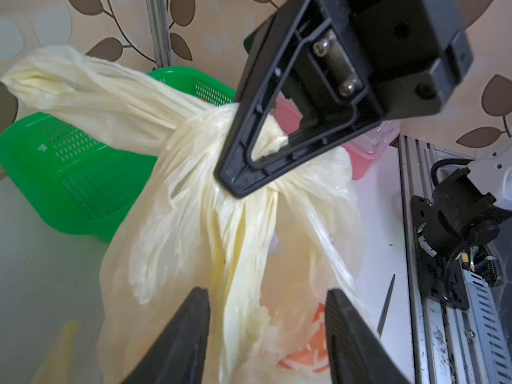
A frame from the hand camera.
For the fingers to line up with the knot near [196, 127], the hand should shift 3.0 centimeters to the left.
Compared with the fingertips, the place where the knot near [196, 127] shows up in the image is higher.
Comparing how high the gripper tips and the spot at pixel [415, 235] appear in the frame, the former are lower.
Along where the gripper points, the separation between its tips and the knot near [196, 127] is 3.8 centimeters.
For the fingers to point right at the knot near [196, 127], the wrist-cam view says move up.
